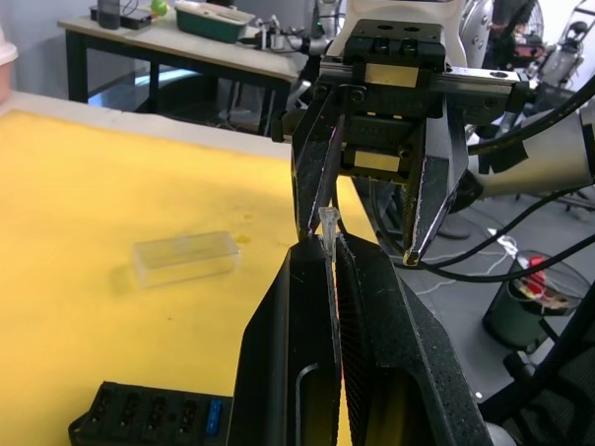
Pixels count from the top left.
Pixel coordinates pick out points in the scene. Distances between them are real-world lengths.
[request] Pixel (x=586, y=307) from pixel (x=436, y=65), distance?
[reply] 542 mm
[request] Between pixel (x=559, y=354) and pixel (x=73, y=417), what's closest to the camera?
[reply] Pixel (x=73, y=417)
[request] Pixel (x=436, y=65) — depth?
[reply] 136 mm
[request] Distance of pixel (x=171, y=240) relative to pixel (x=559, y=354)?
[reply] 568 mm
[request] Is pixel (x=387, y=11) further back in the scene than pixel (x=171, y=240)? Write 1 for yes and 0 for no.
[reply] 0
